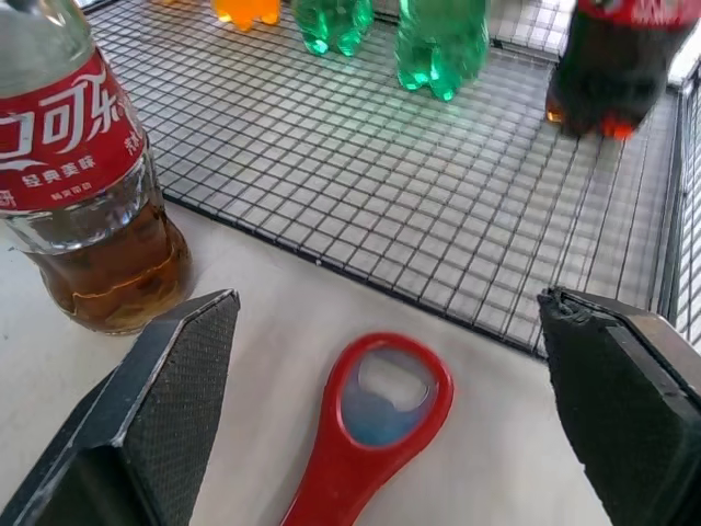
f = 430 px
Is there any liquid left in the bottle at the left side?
Yes, there is some brown liquid in the bottom of it.
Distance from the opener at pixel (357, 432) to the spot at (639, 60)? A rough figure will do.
about 237 millimetres
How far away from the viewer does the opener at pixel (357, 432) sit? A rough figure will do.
about 153 millimetres
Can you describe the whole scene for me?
Two black gripper fingers reach in from the lower corners, with a red-handled bottle opener lying on a whitish surface between them. A clear bottle with a red label and some brown drink stands on the left. Behind is a black wire mesh basket holding green bottles, a dark drink bottle and something orange, all cut off by the top of the photo.
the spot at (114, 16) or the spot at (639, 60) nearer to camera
the spot at (639, 60)
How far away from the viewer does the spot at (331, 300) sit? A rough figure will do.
about 190 millimetres
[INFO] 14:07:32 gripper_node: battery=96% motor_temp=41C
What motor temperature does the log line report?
The log line reports a motor temperature of 41C.
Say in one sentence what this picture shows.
A red bottle opener lies on a pale surface between two black gripper fingers, with a partly filled cola bottle on the left and more bottles in a wire basket behind.
